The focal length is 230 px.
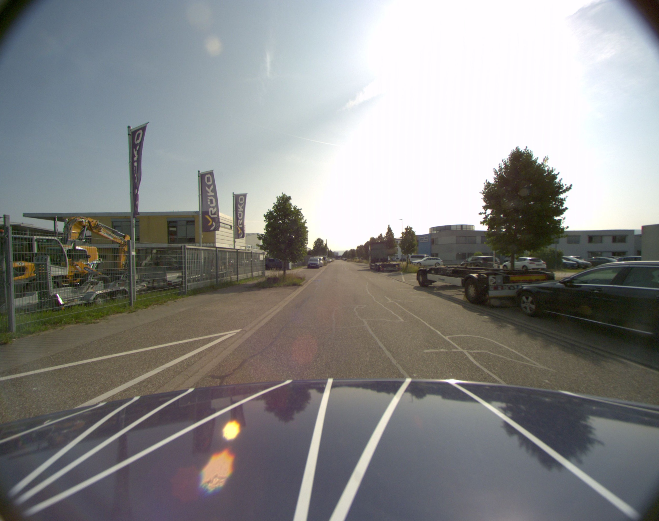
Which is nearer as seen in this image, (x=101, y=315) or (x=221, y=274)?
(x=101, y=315)

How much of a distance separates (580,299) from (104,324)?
1082cm

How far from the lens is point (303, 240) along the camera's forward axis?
1436cm

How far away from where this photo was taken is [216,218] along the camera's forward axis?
1180 centimetres

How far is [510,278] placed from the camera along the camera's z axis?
7.09 metres

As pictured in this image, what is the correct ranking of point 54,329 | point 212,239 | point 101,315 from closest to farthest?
point 54,329
point 101,315
point 212,239

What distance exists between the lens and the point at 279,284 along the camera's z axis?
1338cm

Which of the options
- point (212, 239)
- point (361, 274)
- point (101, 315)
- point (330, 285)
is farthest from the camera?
point (212, 239)

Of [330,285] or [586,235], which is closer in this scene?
[330,285]

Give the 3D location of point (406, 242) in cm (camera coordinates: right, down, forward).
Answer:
(834, -232, 2551)

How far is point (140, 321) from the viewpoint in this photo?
6.15 metres

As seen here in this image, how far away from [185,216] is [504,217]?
33.9m

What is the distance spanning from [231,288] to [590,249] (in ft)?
230

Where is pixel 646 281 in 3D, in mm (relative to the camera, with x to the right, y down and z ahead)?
(5627, 324, 4118)

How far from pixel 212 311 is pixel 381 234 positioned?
3880cm

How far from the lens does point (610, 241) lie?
4858cm

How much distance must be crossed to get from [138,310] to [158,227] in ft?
97.2

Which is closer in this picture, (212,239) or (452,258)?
(212,239)

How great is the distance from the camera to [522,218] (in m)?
10.1

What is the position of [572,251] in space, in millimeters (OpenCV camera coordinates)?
(51006, -2333, 48880)

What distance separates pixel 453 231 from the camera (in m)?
45.7

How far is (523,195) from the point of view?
9327mm

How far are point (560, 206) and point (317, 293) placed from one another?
10318 mm
